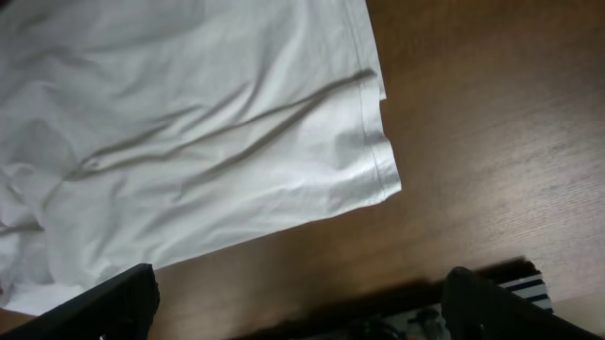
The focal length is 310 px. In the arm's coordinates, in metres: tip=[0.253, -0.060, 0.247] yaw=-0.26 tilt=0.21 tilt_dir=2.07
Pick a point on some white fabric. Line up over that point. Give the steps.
White fabric: at (192, 137)
Spot straight below the gripper: (335, 138)
Gap right in the picture ≈ -0.171 m
Gap up in the picture ≈ -0.005 m
Picture right, in the arm's axes = (cos(yaw), sin(yaw)) = (cos(-0.26), sin(-0.26)) = (0.966, -0.257)
Picture up, in the arm's axes = (-sin(yaw), cos(yaw)) = (0.257, 0.966)
Move = gap right × picture right + gap up × picture up = -0.171 × (0.966, -0.257) + (-0.005) × (0.257, 0.966) = (-0.166, 0.039) m
Target = tip + move = (0.253, -0.060) + (-0.166, 0.039) = (0.087, -0.021) m
Distance to move = √((-0.166)² + 0.039²) = 0.171 m
Lined up already (within 0.02 m)? 0.171 ≥ 0.02, so no
